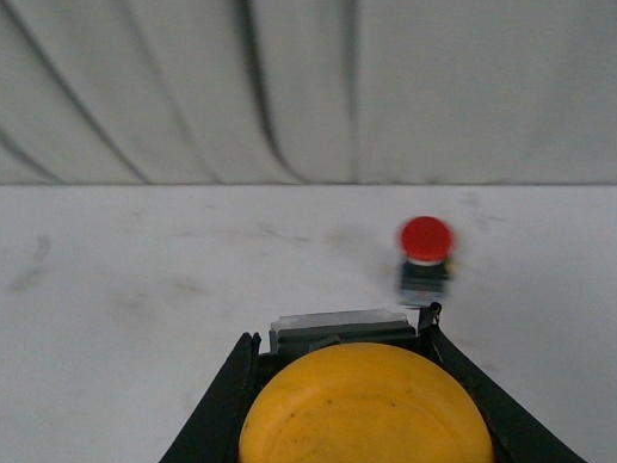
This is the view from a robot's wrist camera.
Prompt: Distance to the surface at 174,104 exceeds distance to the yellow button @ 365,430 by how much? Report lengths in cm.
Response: 31.6 centimetres.

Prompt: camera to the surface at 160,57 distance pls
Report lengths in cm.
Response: 33.5 centimetres.

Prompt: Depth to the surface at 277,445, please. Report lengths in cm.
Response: 6.5 centimetres.

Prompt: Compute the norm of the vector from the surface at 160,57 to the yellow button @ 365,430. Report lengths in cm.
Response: 33.0 centimetres.

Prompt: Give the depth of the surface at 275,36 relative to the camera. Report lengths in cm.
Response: 31.4 centimetres.

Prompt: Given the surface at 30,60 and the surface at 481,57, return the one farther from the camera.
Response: The surface at 30,60.

